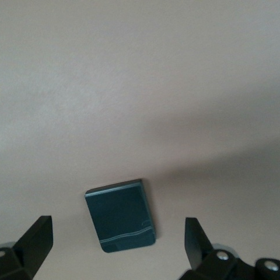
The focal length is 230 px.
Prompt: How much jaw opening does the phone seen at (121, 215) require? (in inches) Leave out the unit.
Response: 2.8

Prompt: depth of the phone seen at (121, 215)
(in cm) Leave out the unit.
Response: 27.3

